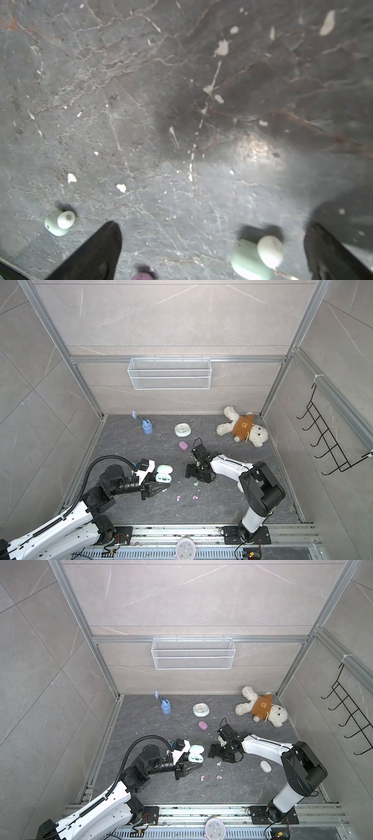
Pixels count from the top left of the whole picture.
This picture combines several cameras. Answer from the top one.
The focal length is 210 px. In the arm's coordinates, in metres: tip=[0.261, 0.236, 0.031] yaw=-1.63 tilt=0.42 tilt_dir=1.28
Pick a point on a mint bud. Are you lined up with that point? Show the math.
Mint bud: at (252, 260)
Going straight down, the gripper lands at: (227, 199)
Error right in the image ≈ 0.017 m
Error up in the image ≈ -0.026 m
Image right, in the arm's axes = (cos(yaw), sin(yaw)) = (cos(-1.63), sin(-1.63)) = (-0.059, -0.998)
Image up, in the arm's axes = (-sin(yaw), cos(yaw)) = (0.998, -0.059)
Move = error right · image right + error up · image up = 0.017 · (-0.059, -0.998) + (-0.026) · (0.998, -0.059) = (-0.027, -0.015) m
New position = tip + move = (0.261, 0.236) + (-0.027, -0.015) = (0.234, 0.221) m
Distance to move = √((-0.027)² + (-0.015)²) = 0.031 m
Lined up (within 0.02 m)? 0.031 ≥ 0.02, so no
